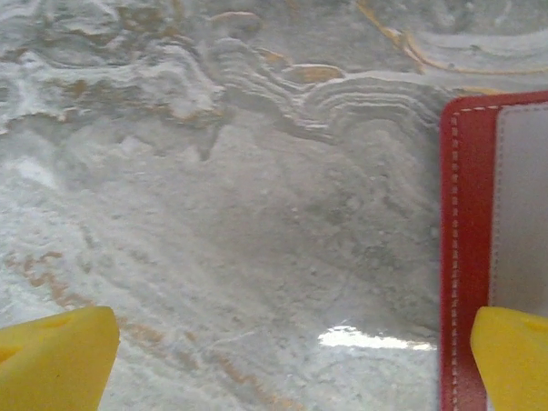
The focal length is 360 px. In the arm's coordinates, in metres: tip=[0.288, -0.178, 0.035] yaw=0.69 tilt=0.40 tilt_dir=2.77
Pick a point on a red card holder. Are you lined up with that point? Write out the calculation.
Red card holder: pixel (503, 143)
Where the gripper would land: (307, 297)
Gap right in the image ≈ 0.052 m
Gap up in the image ≈ 0.048 m
Image right, in the arm's axes = (cos(yaw), sin(yaw)) = (cos(0.69), sin(0.69)) = (0.771, 0.637)
Image up, in the arm's axes = (-sin(yaw), cos(yaw)) = (-0.637, 0.771)
Move = gap right × image right + gap up × image up = 0.052 × (0.771, 0.637) + 0.048 × (-0.637, 0.771) = (0.010, 0.070) m
Goal = tip + move = (0.288, -0.178) + (0.010, 0.070) = (0.298, -0.108) m
Length of the move = √(0.010² + 0.070²) = 0.071 m
Lined up (within 0.02 m)? 0.071 ≥ 0.02, so no
